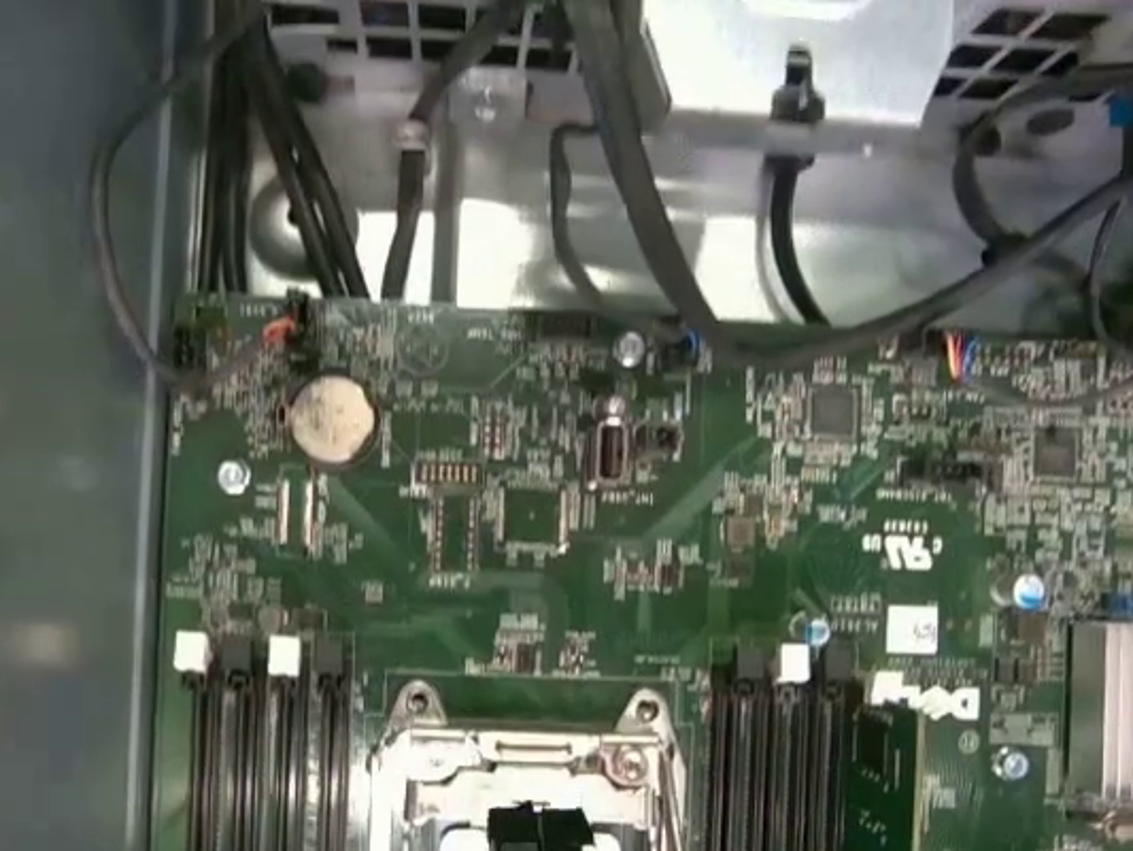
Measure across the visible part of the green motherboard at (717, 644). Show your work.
True span ≈ 22.9 cm
Edges: (160, 636), (1089, 650)
Span in the image = √((1089 - 160)² + (650 - 636)²) = 929 px
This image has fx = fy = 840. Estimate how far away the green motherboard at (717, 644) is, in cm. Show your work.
Depth = focal length × true span / span in the image = 840 × 22.9 / 929 = 20.7 cm
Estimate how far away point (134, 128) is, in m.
0.17
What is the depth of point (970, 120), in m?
0.23
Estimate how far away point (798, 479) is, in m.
0.21
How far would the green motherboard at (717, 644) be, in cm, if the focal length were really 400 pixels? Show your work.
Depth = focal length × true span / span in the image = 400 × 22.9 / 929 = 9.9 cm
